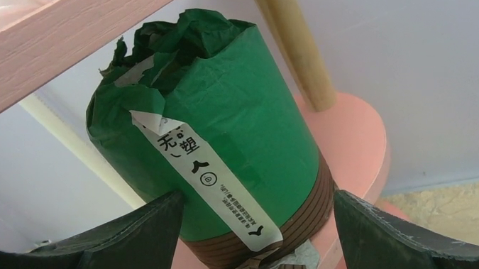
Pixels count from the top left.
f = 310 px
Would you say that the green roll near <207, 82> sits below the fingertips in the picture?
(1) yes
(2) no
2

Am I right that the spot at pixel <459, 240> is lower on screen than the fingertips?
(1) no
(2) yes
2

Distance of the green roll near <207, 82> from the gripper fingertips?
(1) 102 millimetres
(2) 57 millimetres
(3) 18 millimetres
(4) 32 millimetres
2

